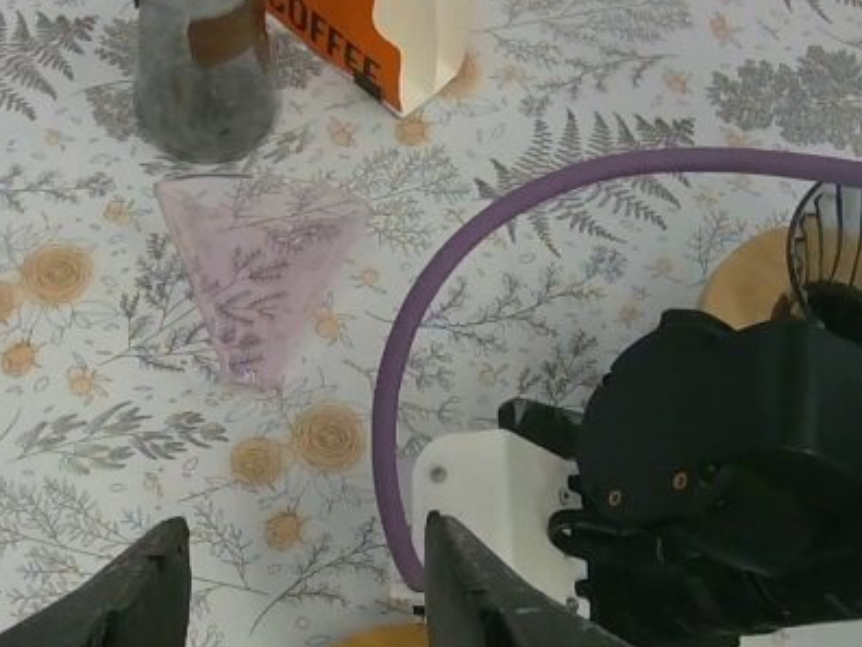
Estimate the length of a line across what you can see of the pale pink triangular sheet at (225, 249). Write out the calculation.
True size ≈ 10.6 cm
Edge pixels: (163, 214), (318, 302)
Size in the image = √((318 − 163)² + (302 − 214)²) = 178 px
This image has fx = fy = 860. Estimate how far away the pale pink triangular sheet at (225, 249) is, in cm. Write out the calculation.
Depth = focal length × true size / size in the image = 860 × 10.6 / 178 = 51.2 cm
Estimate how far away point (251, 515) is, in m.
0.441
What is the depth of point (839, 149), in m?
0.545
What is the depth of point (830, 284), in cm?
38.1
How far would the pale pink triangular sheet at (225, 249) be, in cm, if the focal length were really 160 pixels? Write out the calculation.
Depth = focal length × true size / size in the image = 160 × 10.6 / 178 = 9.5 cm
